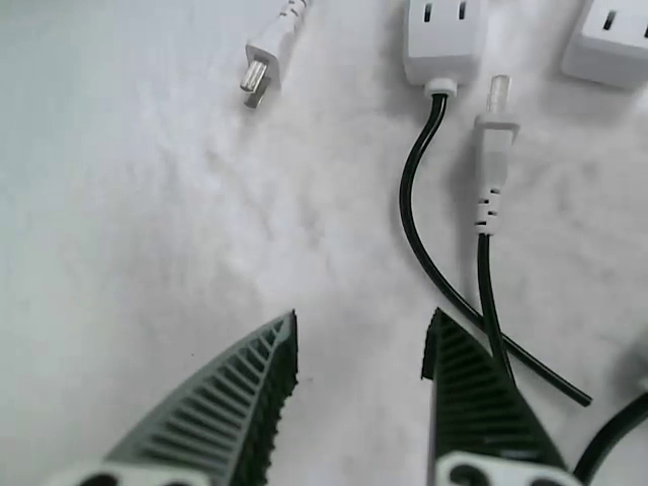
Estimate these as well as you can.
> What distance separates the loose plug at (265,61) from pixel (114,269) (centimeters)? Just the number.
9.6
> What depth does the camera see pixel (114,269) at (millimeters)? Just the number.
177
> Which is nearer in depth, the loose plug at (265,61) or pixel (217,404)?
pixel (217,404)
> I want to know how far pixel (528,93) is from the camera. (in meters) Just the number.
0.147
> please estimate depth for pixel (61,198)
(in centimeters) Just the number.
18.9
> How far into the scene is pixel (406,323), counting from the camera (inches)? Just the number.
5.7
